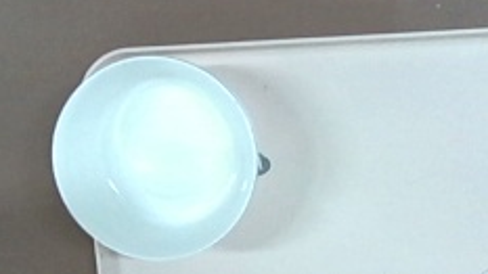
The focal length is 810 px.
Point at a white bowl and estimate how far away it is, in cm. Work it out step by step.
Pixel: (156, 157)
Endpoints: (156, 57), (156, 258)
Apparent size = 258 - 57 = 201 px
Real size ≈ 12.0 cm
Depth = focal length · real size / apparent size = 810 · 12.0 / 201 = 48.4 cm
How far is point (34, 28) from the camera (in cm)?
51.2
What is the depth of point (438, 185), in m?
0.530
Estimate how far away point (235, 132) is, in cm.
48.6
